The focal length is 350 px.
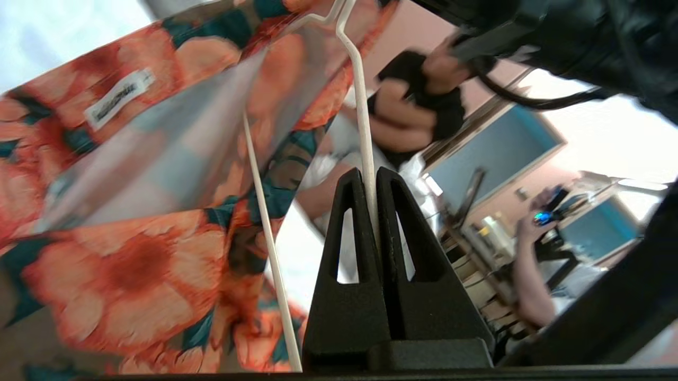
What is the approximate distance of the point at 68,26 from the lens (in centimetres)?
55.4

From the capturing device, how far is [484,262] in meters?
1.171

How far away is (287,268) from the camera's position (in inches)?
22.56
